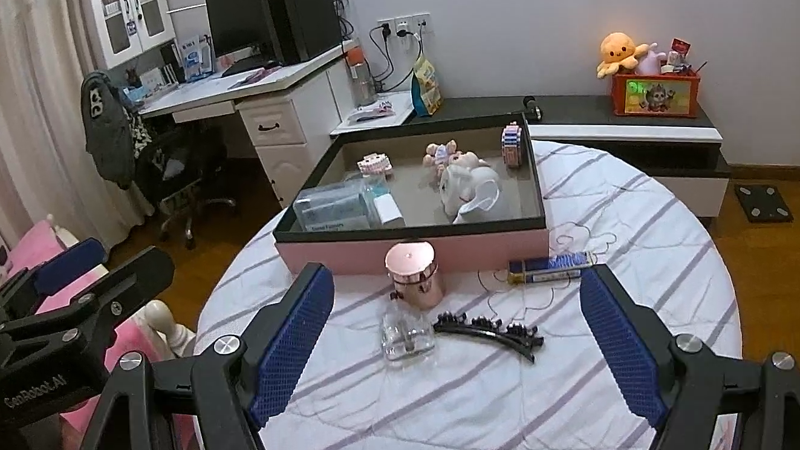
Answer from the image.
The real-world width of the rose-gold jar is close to 39 millimeters.
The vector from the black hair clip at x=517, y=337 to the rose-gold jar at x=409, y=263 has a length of 109 millimeters.
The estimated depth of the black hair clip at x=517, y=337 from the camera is 271 millimeters.
